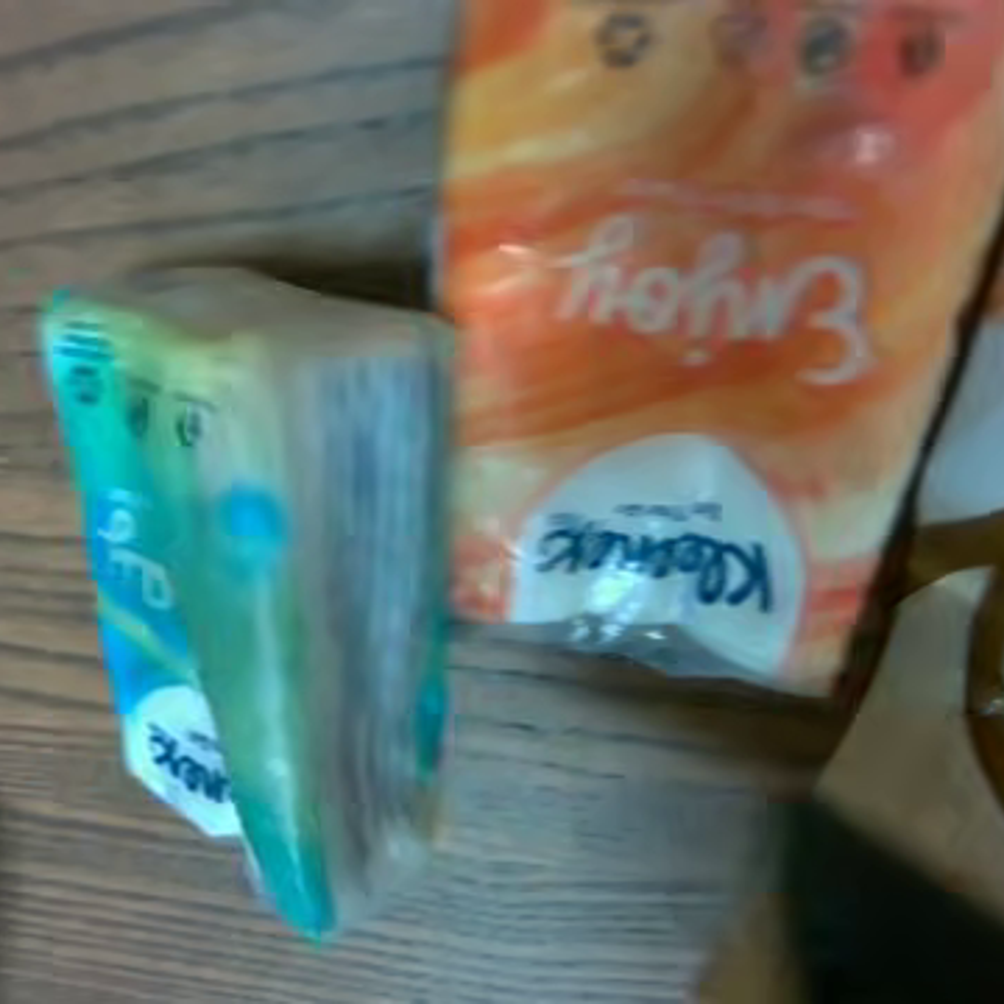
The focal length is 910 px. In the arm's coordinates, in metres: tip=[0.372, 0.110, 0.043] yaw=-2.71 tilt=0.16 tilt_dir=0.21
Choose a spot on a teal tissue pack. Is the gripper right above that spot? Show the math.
Teal tissue pack: at (260, 642)
Spot straight below the gripper: (420, 740)
Gap right in the picture ≈ -0.016 m
Gap up in the picture ≈ 0.017 m
Picture right, in the arm's axes = (cos(yaw), sin(yaw)) = (cos(-2.71), sin(-2.71)) = (-0.908, -0.418)
Picture up, in the arm's axes = (-sin(yaw), cos(yaw)) = (0.418, -0.908)
Move = gap right * picture right + gap up * picture up = -0.016 * (-0.908, -0.418) + 0.017 * (0.418, -0.908) = (0.022, -0.009) m
Goal = tip + move = (0.372, 0.110) + (0.022, -0.009) = (0.394, 0.101) m
Length of the move = sqrt(0.022^2 + (-0.009)^2) = 0.024 m
Lined up (within 0.02 m)? 0.024 >= 0.02, so no
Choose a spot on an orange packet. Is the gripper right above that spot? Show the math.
Orange packet: at (718, 308)
Spot straight below the gripper: (420, 740)
Gap right in the picture ≈ 0.028 m
Gap up in the picture ≈ 0.051 m
Picture right, in the arm's axes = (cos(yaw), sin(yaw)) = (cos(-2.71), sin(-2.71)) = (-0.908, -0.418)
Picture up, in the arm's axes = (-sin(yaw), cos(yaw)) = (0.418, -0.908)
Move = gap right * picture right + gap up * picture up = 0.028 * (-0.908, -0.418) + 0.051 * (0.418, -0.908) = (-0.004, -0.058) m
Goal = tip + move = (0.372, 0.110) + (-0.004, -0.058) = (0.368, 0.052) m
Length of the move = sqrt((-0.004)^2 + (-0.058)^2) = 0.058 m
Lined up (within 0.02 m)? 0.058 >= 0.02, so no
